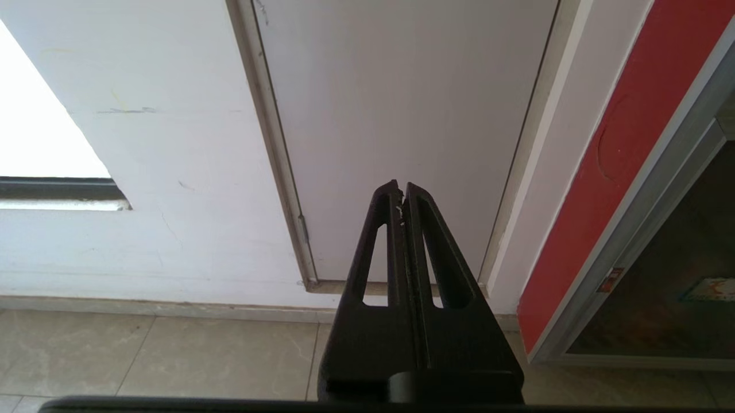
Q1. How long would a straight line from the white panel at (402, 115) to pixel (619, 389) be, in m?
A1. 1.002

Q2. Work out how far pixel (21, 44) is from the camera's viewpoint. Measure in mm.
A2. 688

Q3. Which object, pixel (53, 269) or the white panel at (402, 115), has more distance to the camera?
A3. pixel (53, 269)

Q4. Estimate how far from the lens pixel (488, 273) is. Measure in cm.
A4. 111.4

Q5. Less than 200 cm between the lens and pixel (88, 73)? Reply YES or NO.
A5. YES

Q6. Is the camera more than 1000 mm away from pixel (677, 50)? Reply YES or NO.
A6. NO

